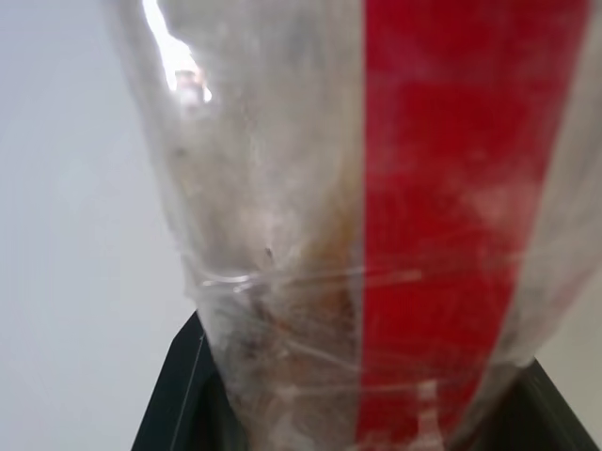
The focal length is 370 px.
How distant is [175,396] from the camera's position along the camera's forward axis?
0.061 m

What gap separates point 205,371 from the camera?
6.4 cm

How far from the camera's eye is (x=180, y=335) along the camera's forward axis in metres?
0.077

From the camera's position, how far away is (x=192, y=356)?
2.70 inches

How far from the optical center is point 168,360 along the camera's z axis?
0.073m

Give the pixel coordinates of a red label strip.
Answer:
[451, 189]
